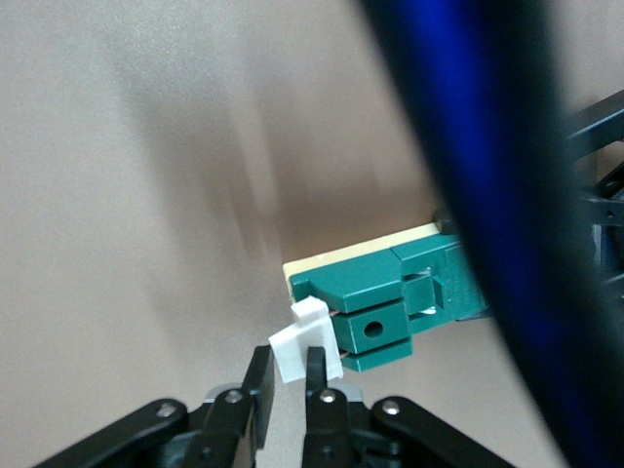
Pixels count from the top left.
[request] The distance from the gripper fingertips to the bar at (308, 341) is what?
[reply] Something like 2 centimeters.
